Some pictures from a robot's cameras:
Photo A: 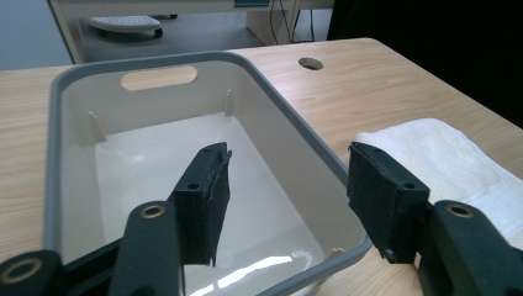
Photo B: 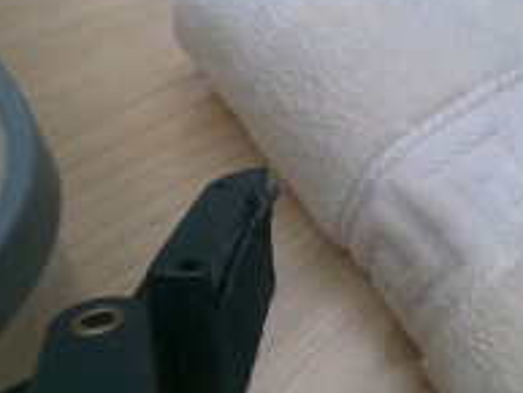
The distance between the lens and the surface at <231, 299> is 8 centimeters.
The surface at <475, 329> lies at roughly 14 centimeters from the camera.
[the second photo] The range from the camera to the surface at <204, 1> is 20 centimeters.
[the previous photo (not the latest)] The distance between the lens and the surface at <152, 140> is 32 centimeters.
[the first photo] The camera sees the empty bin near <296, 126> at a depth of 25 centimeters.
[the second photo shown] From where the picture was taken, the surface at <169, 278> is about 7 centimeters away.
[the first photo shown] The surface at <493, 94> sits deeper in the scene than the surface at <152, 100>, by 59 centimeters.
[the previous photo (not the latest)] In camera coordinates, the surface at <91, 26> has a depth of 175 centimeters.
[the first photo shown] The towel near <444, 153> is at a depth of 31 centimeters.
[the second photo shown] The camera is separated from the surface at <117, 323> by 7 centimeters.
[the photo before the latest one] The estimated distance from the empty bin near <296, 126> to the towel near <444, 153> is 19 centimeters.
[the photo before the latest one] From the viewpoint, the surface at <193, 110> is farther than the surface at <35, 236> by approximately 12 centimeters.
